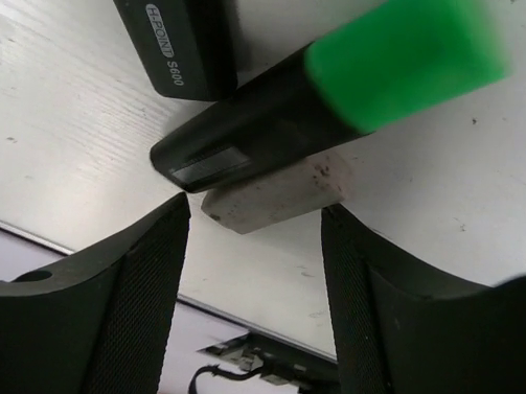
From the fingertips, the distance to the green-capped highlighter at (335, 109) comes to 6.6cm.
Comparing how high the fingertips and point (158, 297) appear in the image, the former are higher.
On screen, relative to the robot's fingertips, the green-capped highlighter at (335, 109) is higher.
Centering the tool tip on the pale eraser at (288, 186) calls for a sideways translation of 1.1cm right.
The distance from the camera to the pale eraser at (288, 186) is 12.8cm.
